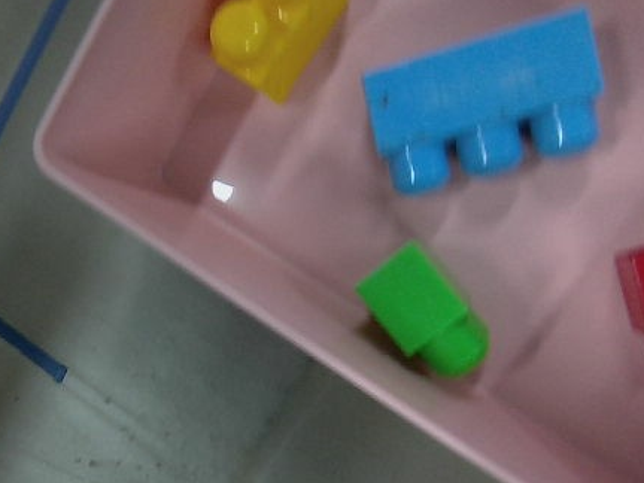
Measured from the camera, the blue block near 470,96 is 29.7 centimeters away.
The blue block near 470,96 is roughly 5.6 centimeters across.
